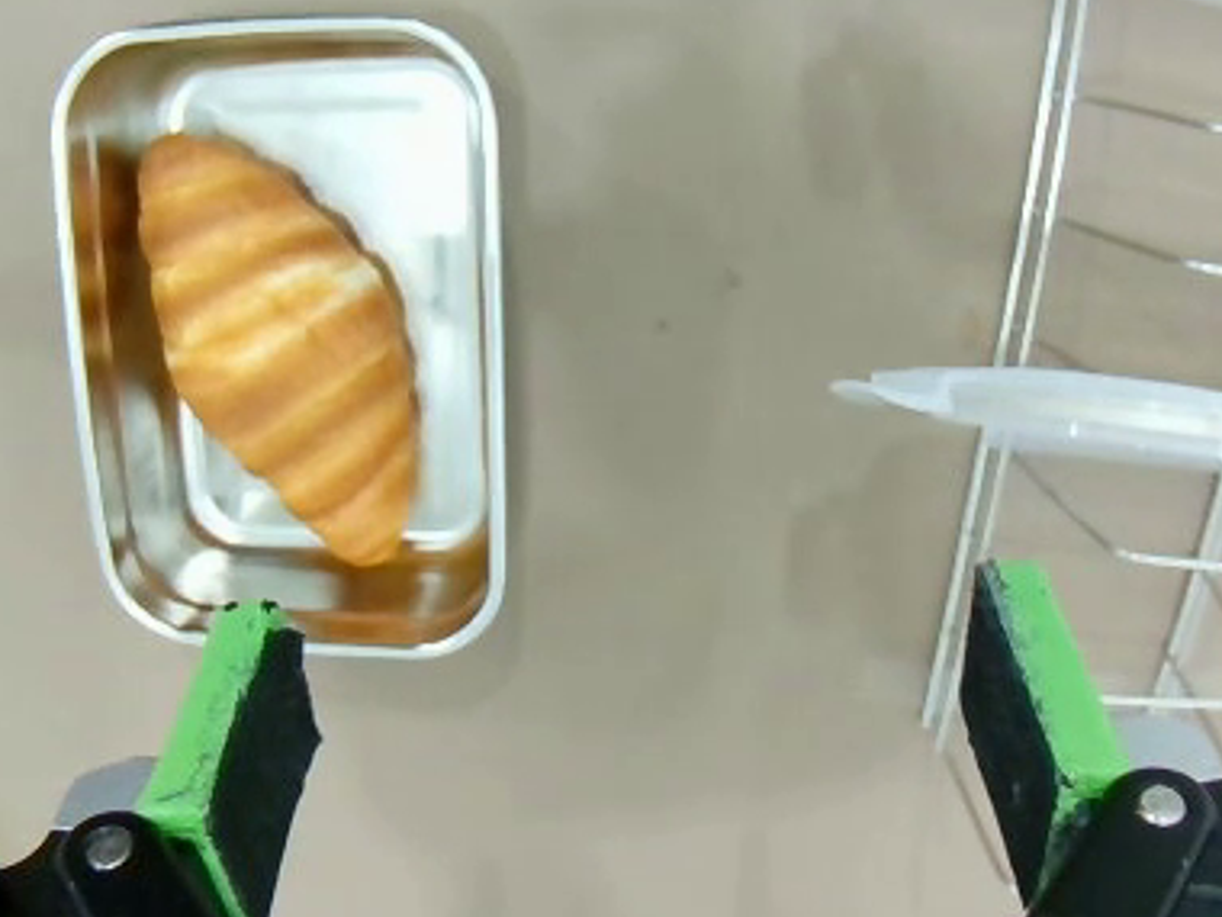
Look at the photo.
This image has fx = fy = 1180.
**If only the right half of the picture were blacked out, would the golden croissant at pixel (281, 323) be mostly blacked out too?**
no

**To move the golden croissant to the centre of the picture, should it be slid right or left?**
right

